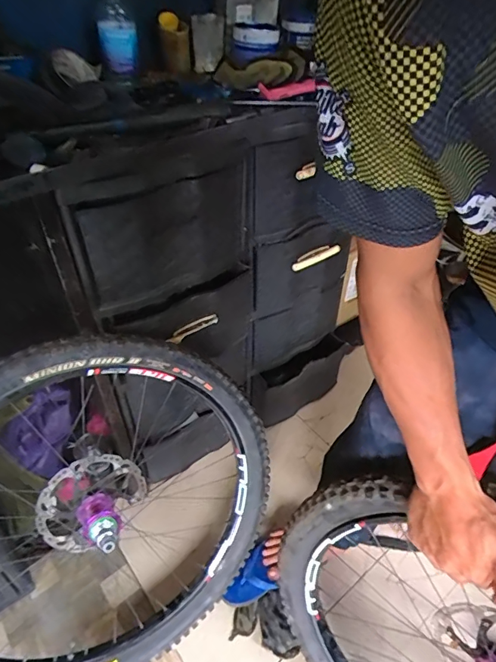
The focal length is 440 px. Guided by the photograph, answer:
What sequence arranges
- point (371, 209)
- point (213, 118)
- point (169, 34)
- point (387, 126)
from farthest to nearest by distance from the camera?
point (169, 34) > point (213, 118) > point (371, 209) > point (387, 126)

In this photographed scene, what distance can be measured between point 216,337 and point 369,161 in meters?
0.62

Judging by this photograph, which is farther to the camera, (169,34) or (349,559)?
(349,559)

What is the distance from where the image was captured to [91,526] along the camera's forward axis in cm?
75.6

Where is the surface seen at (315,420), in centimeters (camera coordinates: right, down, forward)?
(20.9, 27.7, 134.5)

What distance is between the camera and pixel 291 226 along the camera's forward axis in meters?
0.94

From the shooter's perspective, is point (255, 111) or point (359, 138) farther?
point (255, 111)

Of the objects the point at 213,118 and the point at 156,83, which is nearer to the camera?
the point at 213,118

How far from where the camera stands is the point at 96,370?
0.72 metres

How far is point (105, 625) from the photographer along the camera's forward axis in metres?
0.93

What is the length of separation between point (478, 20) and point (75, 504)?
0.87m

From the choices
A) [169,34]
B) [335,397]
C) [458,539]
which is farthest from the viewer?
[335,397]

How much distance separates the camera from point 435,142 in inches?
9.41

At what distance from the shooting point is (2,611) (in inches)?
37.24

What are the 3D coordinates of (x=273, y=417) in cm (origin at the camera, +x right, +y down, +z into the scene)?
(7.2, 24.7, 124.4)

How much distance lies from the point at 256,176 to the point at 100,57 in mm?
365

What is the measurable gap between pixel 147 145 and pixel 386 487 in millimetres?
578

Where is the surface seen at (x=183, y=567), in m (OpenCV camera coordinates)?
(-0.149, 0.549, 1.012)

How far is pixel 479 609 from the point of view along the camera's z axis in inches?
25.04

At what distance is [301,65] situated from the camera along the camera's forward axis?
80.6 centimetres

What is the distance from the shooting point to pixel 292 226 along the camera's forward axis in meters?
0.94

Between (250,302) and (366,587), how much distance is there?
700 mm

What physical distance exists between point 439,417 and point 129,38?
89.2 centimetres
